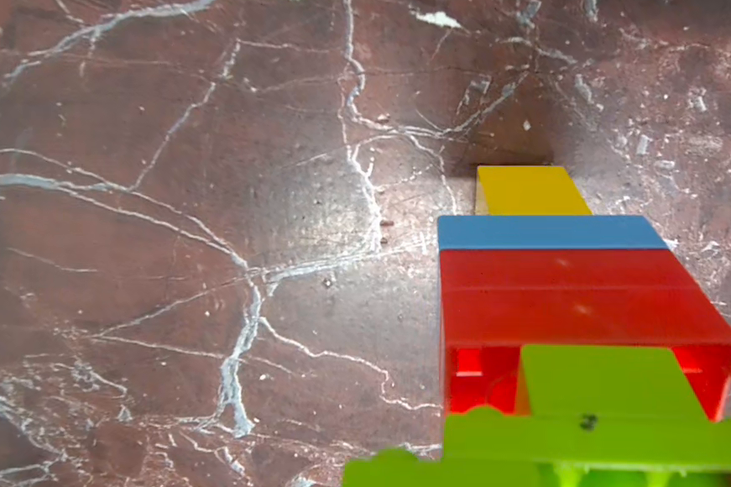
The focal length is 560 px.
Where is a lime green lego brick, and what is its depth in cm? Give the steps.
Position in the image: (582, 380)
Endpoints: (522, 379), (688, 384)
Size in pixels = √((688 - 522)² + (384 - 379)²) = 166 px
Real size ≈ 3.2 cm
Distance from the camera = focal length × real size / size in pixels = 560 × 3.2 / 166 = 10.8 cm
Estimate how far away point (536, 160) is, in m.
0.210
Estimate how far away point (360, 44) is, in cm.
19.2
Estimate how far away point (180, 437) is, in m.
0.256
